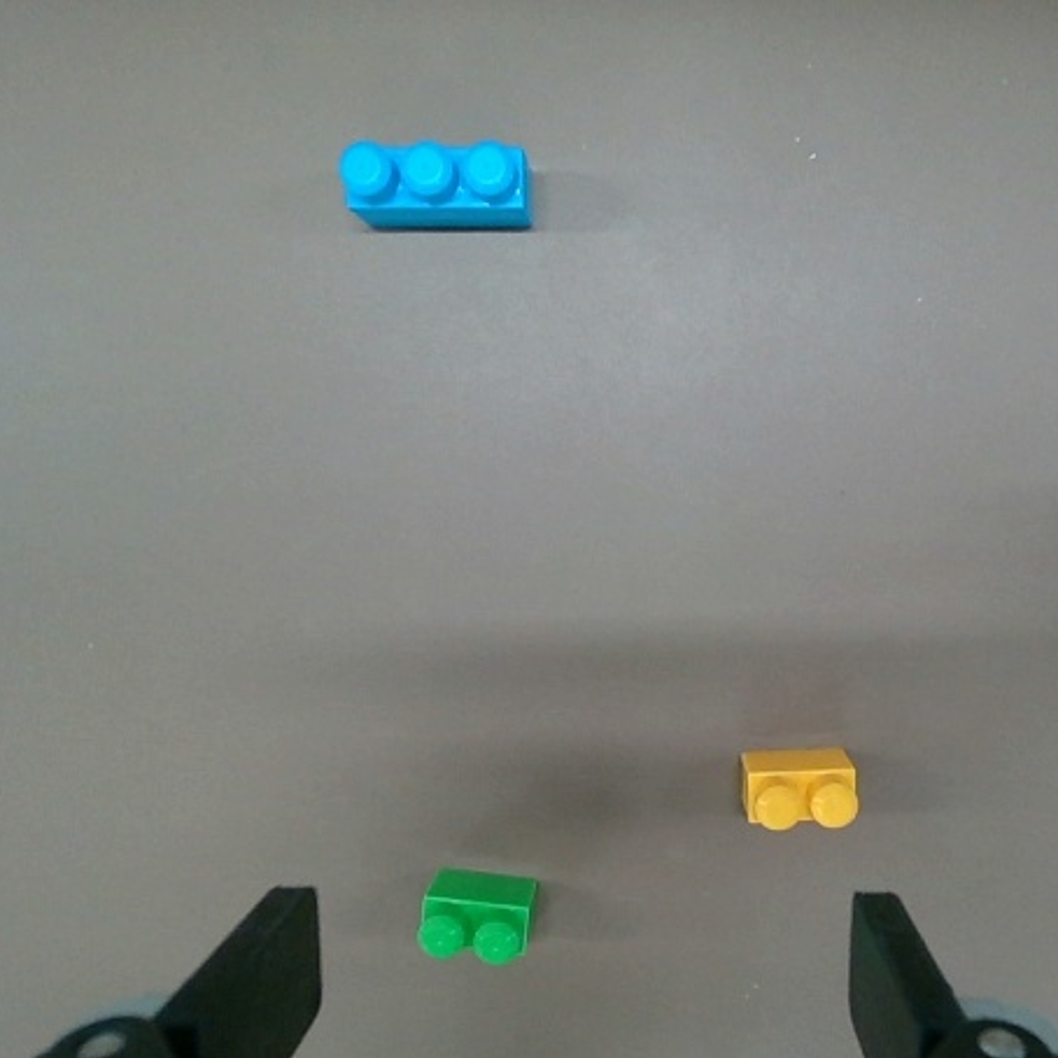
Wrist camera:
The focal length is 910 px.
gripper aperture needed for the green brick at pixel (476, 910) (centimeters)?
4.5 cm
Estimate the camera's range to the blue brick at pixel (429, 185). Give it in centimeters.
46.7 cm
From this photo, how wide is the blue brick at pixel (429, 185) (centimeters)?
4.4 cm
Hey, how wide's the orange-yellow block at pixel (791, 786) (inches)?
1.7 in
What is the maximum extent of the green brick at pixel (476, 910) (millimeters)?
65 mm
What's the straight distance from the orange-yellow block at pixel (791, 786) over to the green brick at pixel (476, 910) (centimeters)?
19.8 cm
